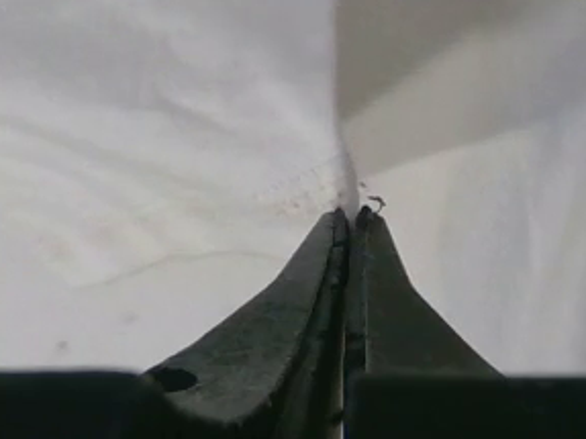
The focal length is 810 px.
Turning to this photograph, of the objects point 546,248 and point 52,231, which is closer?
point 546,248

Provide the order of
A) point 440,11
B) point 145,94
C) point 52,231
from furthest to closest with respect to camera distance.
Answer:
point 52,231, point 145,94, point 440,11

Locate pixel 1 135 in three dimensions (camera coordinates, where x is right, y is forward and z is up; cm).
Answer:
(-9.4, 26.9, 2.8)

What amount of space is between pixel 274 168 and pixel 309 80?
1.19 inches

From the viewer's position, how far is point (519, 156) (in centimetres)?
19.8

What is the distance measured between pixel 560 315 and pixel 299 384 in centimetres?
15.6

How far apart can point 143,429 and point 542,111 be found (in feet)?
0.560

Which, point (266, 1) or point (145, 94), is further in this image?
point (145, 94)

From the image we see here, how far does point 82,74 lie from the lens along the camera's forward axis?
241 mm

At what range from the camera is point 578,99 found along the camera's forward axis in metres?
0.184

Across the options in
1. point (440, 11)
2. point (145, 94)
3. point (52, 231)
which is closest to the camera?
point (440, 11)

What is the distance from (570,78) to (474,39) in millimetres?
25

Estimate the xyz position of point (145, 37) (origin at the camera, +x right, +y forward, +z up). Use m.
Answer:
(-0.041, 0.227, 0.051)

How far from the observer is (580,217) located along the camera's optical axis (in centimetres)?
19.7

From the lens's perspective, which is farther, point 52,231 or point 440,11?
point 52,231

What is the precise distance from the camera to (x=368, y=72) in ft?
0.681

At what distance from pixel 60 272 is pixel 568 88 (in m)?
0.192

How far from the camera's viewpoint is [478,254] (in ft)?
0.712

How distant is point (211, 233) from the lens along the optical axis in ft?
0.845

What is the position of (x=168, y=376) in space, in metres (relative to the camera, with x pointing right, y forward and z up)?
(-0.012, 0.079, -0.015)

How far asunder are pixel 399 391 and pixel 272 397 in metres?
0.038

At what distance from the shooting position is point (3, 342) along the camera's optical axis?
0.334 meters

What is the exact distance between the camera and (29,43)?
0.802ft
